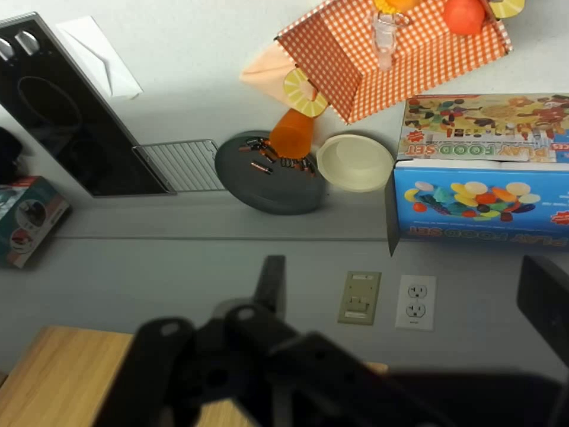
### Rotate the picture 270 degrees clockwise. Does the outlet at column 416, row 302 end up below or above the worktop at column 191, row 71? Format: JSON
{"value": "above"}

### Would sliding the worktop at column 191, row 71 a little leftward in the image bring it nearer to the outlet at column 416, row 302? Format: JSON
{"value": "no"}

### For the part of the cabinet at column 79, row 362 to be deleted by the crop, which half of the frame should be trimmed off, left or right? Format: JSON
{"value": "left"}

